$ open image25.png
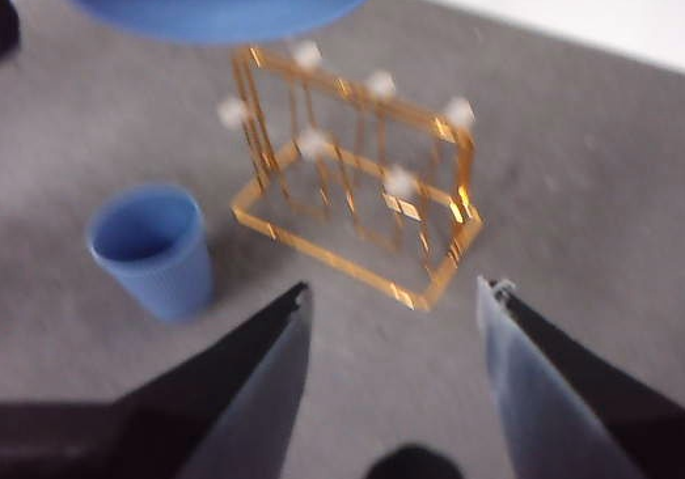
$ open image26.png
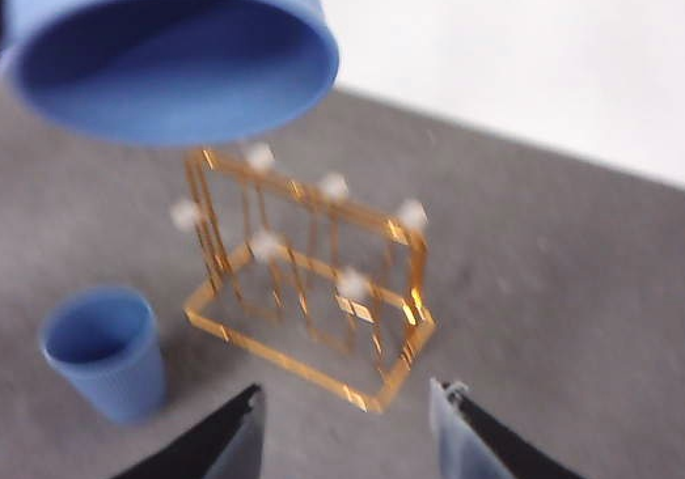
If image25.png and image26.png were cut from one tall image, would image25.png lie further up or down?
down
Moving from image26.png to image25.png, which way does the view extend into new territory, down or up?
down
